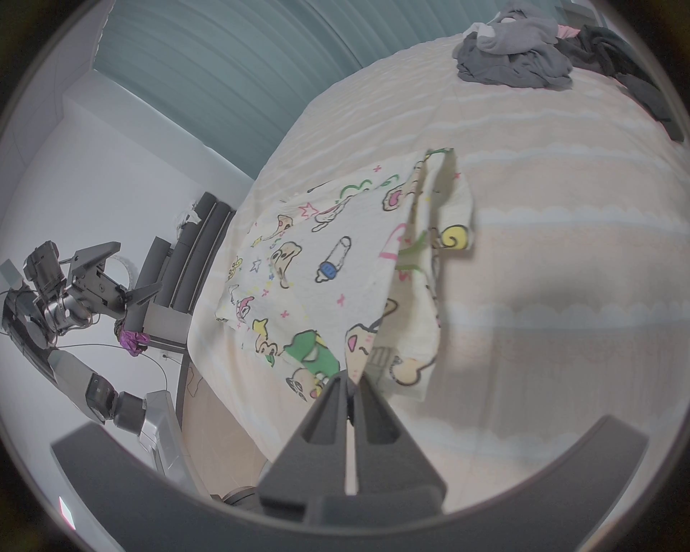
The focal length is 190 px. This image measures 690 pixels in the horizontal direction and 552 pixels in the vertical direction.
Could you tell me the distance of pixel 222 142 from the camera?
1458mm

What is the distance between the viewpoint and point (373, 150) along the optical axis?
243 millimetres

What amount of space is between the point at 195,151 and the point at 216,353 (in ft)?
7.303

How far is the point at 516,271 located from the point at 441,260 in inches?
2.13

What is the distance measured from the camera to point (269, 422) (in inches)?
6.38

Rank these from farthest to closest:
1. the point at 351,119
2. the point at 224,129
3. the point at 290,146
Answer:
the point at 224,129, the point at 290,146, the point at 351,119

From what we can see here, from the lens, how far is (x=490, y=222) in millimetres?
117

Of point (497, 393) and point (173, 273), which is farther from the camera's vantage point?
point (173, 273)

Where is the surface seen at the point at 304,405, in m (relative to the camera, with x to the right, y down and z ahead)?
(-0.036, 0.117, 0.146)

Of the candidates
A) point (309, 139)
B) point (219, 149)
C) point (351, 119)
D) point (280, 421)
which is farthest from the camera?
point (219, 149)

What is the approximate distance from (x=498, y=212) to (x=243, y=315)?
0.249 m

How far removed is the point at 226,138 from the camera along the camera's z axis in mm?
1415

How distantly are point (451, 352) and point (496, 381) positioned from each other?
0.033 metres

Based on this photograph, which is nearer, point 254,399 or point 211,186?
point 254,399

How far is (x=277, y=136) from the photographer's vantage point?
4.741 ft

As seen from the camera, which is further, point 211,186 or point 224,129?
point 211,186

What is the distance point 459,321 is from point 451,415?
0.059 meters

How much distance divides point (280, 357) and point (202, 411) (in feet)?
6.345

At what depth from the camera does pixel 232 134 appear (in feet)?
4.547

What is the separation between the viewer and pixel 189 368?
5.107ft

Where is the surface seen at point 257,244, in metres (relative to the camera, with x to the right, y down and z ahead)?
(-0.118, -0.042, 0.237)

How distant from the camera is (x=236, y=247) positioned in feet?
1.371

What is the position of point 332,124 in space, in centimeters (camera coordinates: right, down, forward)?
(-3.1, -39.9, 40.7)
